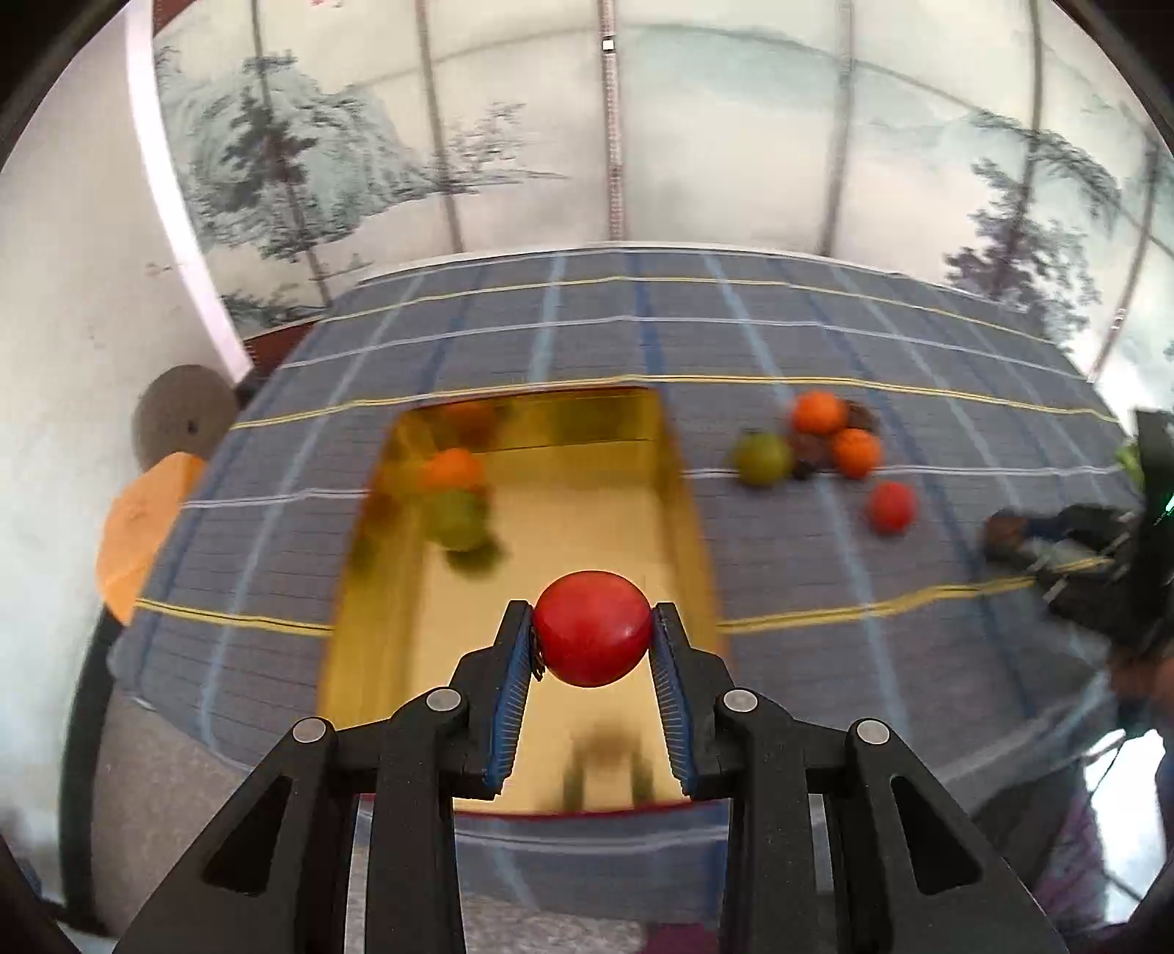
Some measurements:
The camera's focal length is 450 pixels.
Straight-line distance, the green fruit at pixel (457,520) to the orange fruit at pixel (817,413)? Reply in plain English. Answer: They're about 24.7 centimetres apart.
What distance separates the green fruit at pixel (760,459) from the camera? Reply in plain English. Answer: Looks like 26.3 centimetres.
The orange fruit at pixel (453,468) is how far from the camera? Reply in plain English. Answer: It's roughly 26.7 centimetres from the lens.
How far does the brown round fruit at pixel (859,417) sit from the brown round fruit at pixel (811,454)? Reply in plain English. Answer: Around 6.6 centimetres.
